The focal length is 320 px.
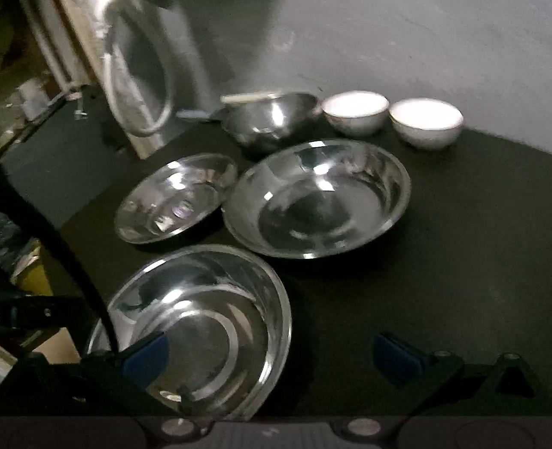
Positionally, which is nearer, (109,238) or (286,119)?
(109,238)

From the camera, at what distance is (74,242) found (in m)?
0.39

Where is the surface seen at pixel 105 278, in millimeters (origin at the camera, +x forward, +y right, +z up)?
(309, -186, -54)

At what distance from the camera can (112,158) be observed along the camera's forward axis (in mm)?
1022

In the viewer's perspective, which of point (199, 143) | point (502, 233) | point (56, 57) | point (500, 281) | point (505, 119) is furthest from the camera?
point (56, 57)

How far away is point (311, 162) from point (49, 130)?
0.95m

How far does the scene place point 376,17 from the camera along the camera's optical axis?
34.9cm

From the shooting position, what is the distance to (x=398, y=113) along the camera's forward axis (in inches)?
14.11

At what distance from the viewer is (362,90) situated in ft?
1.46

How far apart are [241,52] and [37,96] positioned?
1525 millimetres

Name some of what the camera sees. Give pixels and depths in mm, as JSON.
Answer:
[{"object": "steel bowl", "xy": [272, 118], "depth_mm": 438}, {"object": "grey wall", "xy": [418, 23], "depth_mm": 317}]

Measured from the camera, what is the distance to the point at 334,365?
0.589 ft

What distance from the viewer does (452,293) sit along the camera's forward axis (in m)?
0.19

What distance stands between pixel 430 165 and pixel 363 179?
8.6cm

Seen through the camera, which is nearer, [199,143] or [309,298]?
[309,298]

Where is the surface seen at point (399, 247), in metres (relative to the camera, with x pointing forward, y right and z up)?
(0.240, 0.097, -0.017)

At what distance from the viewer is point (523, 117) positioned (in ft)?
0.96

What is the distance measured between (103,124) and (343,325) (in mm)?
1069
